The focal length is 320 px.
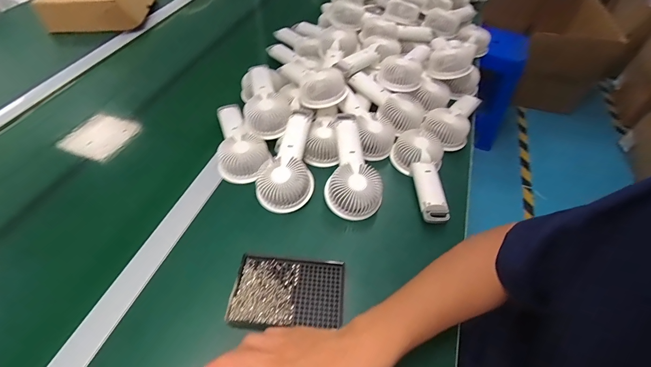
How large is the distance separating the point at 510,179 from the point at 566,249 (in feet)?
5.461

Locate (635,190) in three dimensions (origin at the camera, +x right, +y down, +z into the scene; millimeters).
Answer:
(253, 5, 258)

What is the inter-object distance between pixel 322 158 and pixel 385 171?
0.114 metres

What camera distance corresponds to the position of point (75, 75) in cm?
85.3

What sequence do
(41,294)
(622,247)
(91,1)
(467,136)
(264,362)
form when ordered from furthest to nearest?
(41,294) > (91,1) > (467,136) > (264,362) > (622,247)

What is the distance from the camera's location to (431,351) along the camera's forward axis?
363mm

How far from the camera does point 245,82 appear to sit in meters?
0.643

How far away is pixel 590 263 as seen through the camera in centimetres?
26.5

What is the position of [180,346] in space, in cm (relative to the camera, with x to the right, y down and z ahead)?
(-22.2, 25.0, 48.4)

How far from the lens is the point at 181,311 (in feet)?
1.635

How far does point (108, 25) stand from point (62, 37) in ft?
0.400

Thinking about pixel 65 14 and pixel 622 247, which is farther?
pixel 65 14

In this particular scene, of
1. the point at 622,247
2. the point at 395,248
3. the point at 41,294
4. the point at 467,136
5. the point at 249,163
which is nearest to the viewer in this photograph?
the point at 622,247

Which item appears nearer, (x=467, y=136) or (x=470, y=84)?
(x=467, y=136)

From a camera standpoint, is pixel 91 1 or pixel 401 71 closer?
pixel 401 71

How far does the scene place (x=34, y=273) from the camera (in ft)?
2.887

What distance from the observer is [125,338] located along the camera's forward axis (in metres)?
0.447

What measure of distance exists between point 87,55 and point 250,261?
811mm

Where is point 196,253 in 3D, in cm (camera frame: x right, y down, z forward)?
(-21.2, 11.4, 52.0)

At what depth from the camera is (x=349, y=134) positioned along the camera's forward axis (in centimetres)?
52.9

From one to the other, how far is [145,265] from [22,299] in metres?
0.643

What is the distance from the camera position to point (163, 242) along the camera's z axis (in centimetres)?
50.2

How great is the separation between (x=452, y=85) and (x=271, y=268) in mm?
525
